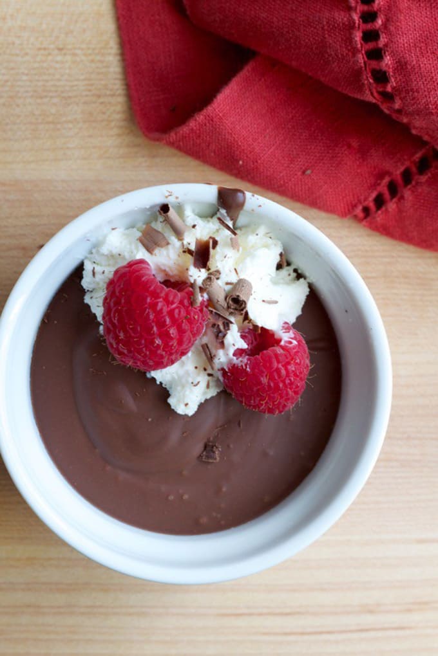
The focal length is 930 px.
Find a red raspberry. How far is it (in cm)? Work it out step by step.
Position in the image: (149, 318)
Edge pixels: (114, 271), (180, 358)
Span in the image = √((180 - 114)² + (358 - 271)²) = 109 px
Physical span ≈ 2.3 cm
Distance from the camera = focal length × physical span / span in the image = 930 × 2.3 / 109 = 19.6 cm
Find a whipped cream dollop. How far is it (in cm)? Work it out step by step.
Position in the image: (228, 269)
Edge pixels: (88, 256), (297, 315)
Span in the image = √((297 - 88)² + (315 - 256)²) = 217 px
Physical span ≈ 4.8 cm
Distance from the camera = focal length × physical span / span in the image = 930 × 4.8 / 217 = 20.6 cm
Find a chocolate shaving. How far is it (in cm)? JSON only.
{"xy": [231, 201], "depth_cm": 20.5}
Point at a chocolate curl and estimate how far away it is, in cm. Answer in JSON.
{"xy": [215, 294], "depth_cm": 19.9}
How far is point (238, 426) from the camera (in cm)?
21.4
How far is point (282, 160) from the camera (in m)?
0.231
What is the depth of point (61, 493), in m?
0.212
